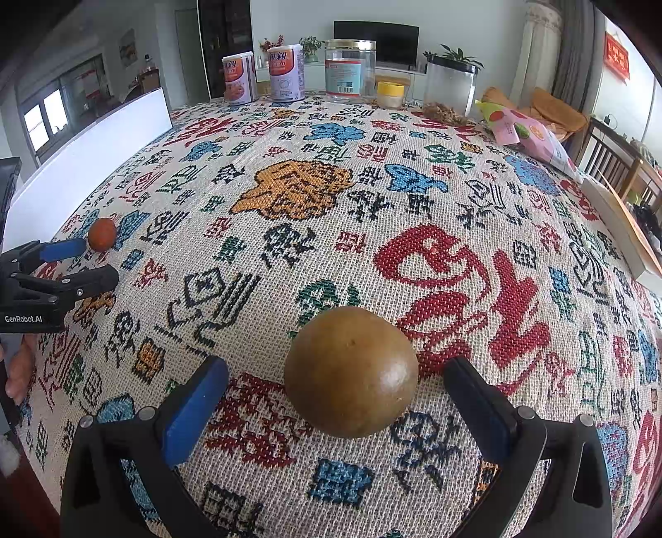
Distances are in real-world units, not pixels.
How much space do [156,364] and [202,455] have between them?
0.055 m

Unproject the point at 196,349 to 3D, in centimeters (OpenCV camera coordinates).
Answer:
(-7.0, 3.3, 11.4)

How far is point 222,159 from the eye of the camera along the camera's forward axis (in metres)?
0.237

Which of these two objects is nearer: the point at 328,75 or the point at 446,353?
the point at 446,353

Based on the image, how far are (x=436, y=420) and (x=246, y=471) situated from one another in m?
0.085

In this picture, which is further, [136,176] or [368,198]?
[136,176]

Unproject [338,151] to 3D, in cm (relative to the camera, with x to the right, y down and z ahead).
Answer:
(0.3, -13.5, 23.4)

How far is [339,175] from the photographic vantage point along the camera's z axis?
0.675ft

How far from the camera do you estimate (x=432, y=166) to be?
22.0 cm

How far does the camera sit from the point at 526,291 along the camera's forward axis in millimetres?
134

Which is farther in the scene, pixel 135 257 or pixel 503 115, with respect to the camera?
pixel 503 115

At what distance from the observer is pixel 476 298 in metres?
0.131

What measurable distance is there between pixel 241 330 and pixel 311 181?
136 millimetres

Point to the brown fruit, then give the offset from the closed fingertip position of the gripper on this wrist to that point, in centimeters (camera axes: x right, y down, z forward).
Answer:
[352, 373], offset (0.4, -1.2, -6.1)

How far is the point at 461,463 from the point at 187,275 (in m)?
0.181

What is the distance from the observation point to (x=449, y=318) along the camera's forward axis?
0.124 meters

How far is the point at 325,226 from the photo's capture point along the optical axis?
6.54 inches

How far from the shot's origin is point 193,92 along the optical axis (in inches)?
109.25
